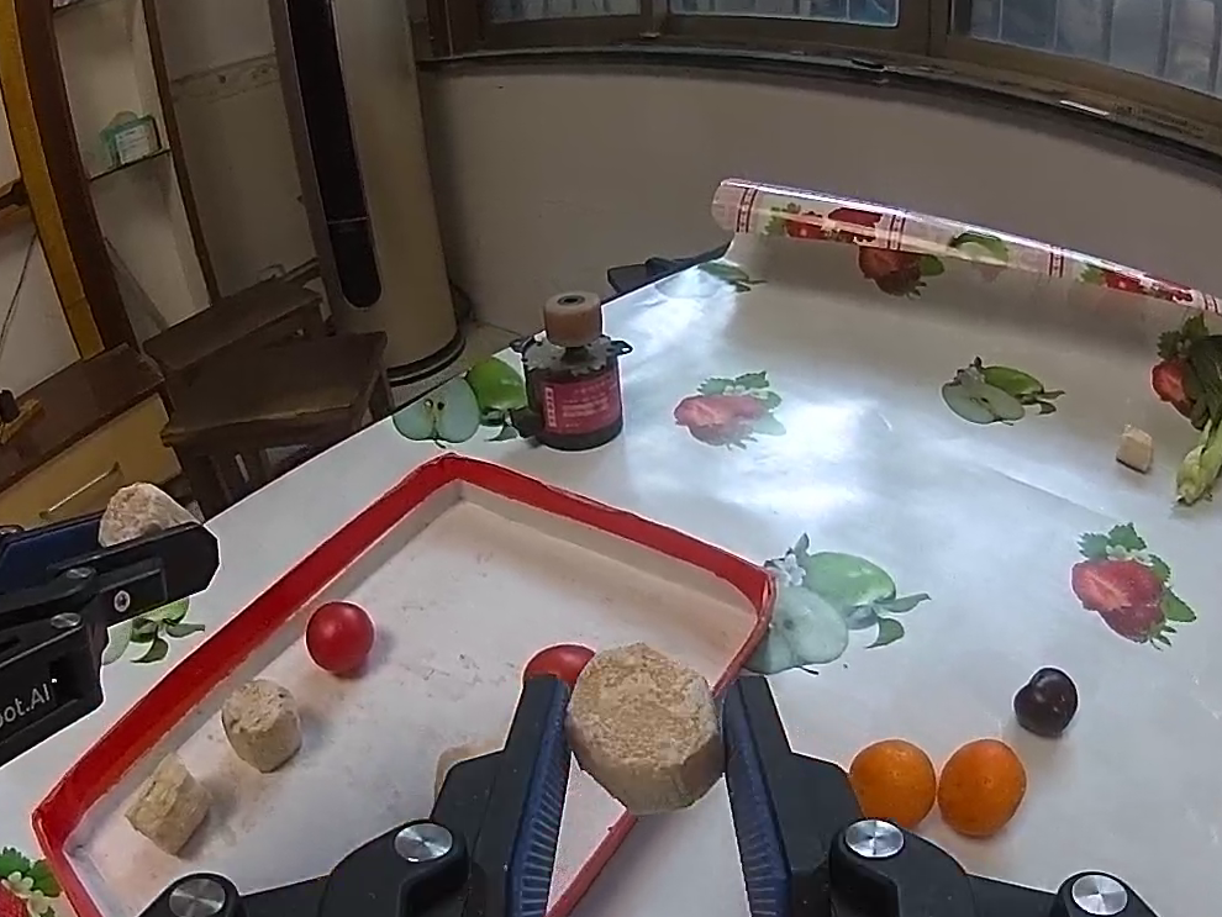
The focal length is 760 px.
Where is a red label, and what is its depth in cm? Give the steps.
Position in the image: (575, 406)
Edge pixels: (541, 412), (619, 396)
Span in pixels = √((619 - 541)² + (412 - 396)²) = 80 px
Actual span ≈ 4.8 cm
Depth = focal length · actual span / span in pixels = 760 · 4.8 / 80 = 45.6 cm
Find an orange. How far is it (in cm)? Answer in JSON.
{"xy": [980, 791], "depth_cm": 23.8}
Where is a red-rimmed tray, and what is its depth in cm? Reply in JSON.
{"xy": [473, 568], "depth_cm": 38.1}
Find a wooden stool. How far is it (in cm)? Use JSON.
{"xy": [261, 406], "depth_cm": 110.4}
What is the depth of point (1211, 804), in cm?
23.8
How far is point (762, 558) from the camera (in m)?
0.379
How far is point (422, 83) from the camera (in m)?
1.913
